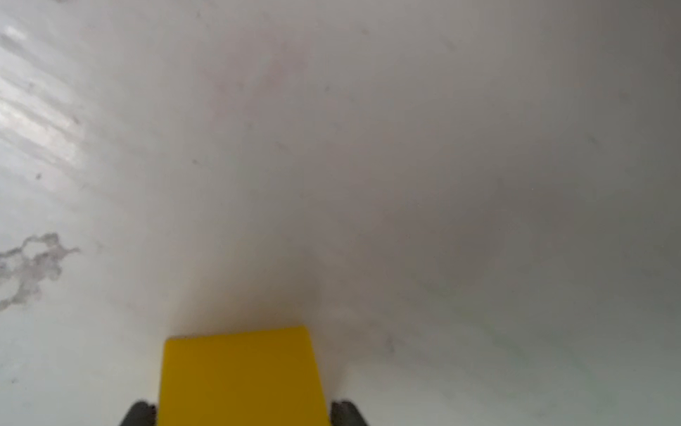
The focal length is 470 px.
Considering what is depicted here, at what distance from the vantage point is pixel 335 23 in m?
0.076

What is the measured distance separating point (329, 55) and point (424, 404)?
0.090m

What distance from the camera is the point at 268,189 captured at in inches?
3.52

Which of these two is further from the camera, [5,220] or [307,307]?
[307,307]

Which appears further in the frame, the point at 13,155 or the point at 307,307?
the point at 307,307

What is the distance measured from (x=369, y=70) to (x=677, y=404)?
132 millimetres

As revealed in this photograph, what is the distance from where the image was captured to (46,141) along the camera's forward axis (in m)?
0.072

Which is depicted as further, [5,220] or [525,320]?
[525,320]

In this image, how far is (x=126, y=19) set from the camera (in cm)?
6.6

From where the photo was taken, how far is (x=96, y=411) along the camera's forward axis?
0.108m

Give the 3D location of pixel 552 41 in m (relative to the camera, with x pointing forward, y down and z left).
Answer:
(0.089, -0.028, -0.035)

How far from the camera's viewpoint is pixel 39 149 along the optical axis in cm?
7.3

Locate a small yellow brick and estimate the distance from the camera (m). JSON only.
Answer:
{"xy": [236, 376], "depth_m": 0.095}

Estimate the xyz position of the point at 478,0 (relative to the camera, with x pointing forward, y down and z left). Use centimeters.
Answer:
(8.1, -3.3, -2.2)

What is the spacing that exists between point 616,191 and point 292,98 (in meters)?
0.071

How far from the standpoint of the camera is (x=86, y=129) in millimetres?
73

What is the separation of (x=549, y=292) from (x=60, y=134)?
10.9 centimetres

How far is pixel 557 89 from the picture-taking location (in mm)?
95
